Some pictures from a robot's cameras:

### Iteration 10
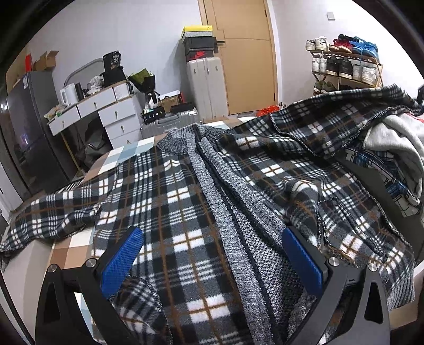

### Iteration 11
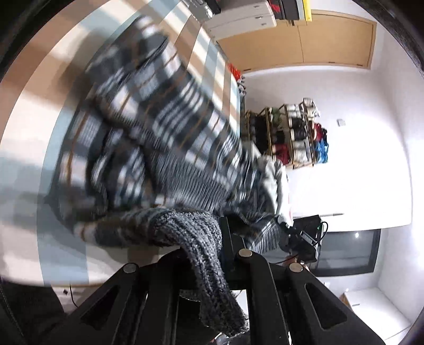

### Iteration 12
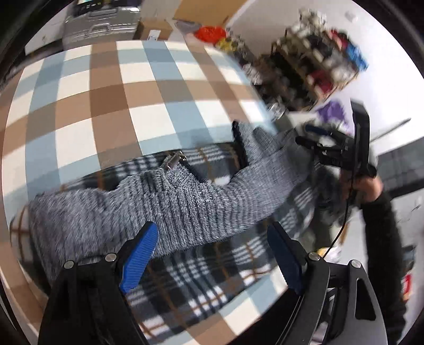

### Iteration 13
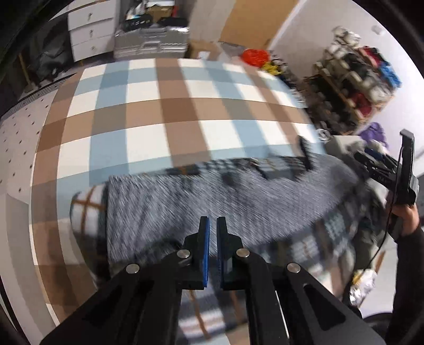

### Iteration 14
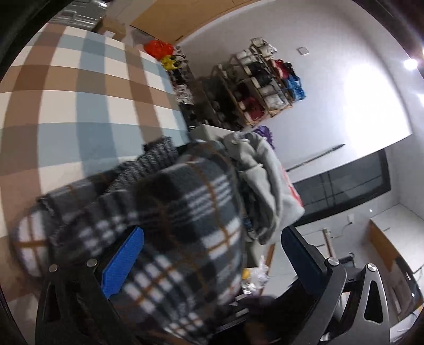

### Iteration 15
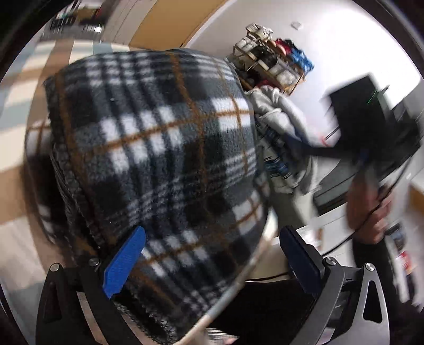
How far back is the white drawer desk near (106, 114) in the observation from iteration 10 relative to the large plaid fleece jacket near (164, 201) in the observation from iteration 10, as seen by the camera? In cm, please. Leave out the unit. 82.0
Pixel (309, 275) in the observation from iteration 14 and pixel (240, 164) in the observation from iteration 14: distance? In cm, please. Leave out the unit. 27.9
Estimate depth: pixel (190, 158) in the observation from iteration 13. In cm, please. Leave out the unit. 24.1
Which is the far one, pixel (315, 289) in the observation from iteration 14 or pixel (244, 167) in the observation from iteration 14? pixel (244, 167) in the observation from iteration 14
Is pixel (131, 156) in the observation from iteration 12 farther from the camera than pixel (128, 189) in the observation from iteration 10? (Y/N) N
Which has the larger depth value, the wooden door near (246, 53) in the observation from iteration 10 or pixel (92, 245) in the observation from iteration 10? wooden door near (246, 53) in the observation from iteration 10
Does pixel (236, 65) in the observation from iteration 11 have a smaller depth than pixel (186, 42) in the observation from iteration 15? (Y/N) N
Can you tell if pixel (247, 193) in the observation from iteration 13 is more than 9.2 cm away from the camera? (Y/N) Y
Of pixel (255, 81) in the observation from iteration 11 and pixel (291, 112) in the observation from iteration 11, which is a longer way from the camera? pixel (255, 81) in the observation from iteration 11
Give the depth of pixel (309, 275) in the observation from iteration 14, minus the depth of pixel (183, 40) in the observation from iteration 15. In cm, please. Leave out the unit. -148.1
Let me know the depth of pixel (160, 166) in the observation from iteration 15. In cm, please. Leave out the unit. 10.6
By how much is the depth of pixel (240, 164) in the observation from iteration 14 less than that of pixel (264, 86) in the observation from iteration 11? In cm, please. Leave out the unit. 144.5
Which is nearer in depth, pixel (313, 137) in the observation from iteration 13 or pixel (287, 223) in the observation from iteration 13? pixel (287, 223) in the observation from iteration 13
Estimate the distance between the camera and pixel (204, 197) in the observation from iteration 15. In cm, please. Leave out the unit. 14.1
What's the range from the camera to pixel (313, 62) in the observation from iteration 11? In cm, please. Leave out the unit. 145.4
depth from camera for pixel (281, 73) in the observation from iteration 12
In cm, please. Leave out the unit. 102.0
